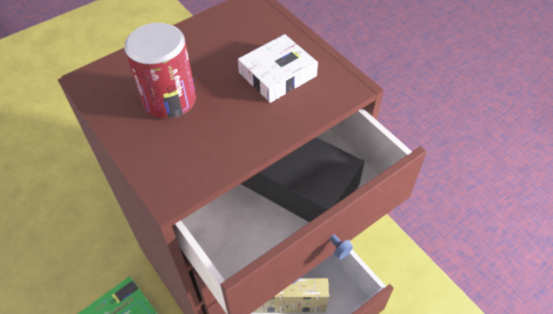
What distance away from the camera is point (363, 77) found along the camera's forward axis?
0.752m

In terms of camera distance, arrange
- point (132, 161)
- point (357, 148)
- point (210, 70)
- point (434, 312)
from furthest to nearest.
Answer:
point (434, 312), point (357, 148), point (210, 70), point (132, 161)

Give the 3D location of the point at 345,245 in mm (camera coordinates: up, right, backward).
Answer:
(-113, 88, -662)

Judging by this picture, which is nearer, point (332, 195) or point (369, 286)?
point (332, 195)

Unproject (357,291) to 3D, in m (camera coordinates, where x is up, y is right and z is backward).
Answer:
(-0.289, 0.175, -1.119)

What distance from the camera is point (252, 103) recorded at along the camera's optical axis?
2.378ft

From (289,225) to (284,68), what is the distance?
22.8cm

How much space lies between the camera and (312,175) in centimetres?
73.6

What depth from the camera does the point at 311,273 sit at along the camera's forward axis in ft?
3.751

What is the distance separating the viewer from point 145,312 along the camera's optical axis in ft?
3.609

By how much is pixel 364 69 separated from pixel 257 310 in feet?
5.178

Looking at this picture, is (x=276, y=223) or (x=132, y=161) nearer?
(x=132, y=161)

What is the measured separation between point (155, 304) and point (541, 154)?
170.1 cm

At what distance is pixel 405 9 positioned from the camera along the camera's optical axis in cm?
266.0

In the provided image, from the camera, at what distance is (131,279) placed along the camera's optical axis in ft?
3.756

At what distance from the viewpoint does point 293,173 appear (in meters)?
0.739

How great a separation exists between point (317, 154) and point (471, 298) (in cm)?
126.4
